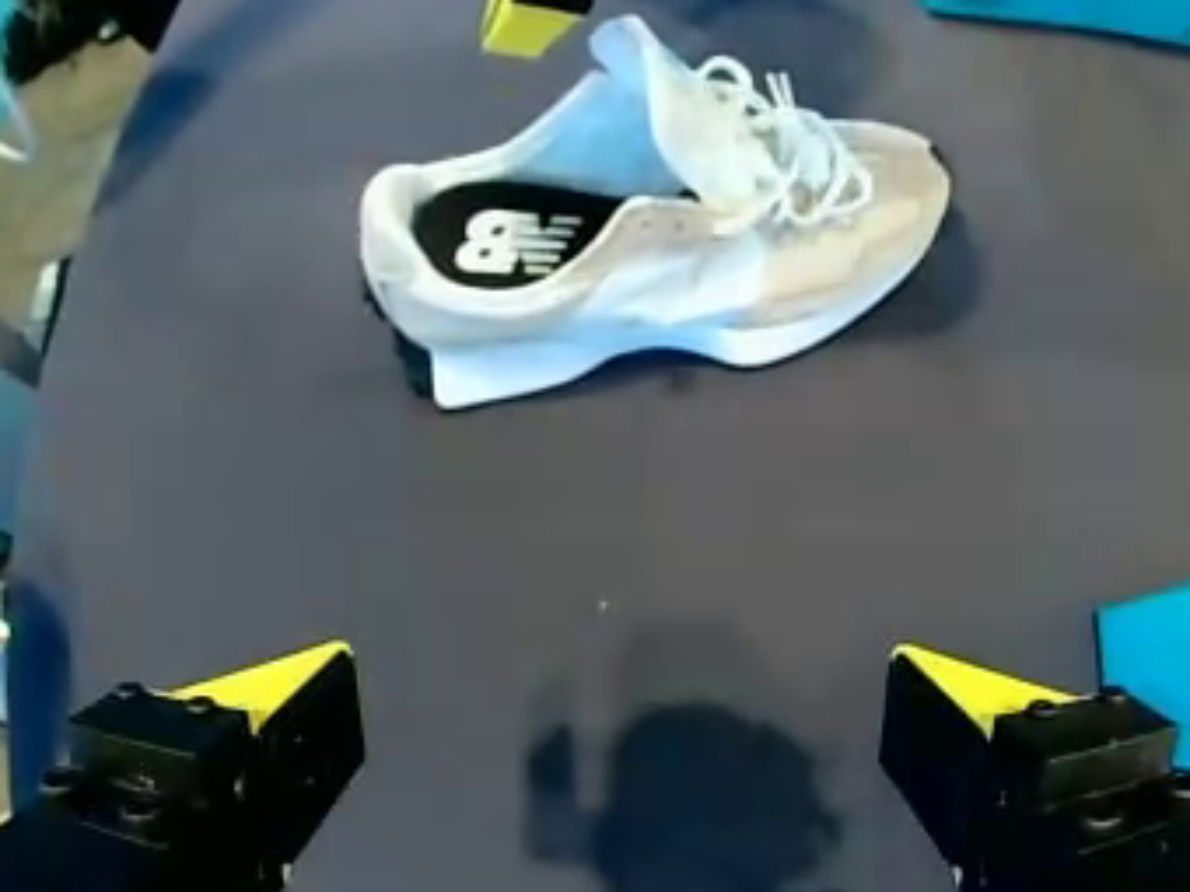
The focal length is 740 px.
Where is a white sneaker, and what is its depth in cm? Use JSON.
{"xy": [680, 211], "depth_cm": 27.5}
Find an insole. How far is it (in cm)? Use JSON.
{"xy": [498, 232], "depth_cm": 32.5}
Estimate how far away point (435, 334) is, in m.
0.317
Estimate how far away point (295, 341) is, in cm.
39.4
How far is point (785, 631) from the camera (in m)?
0.317
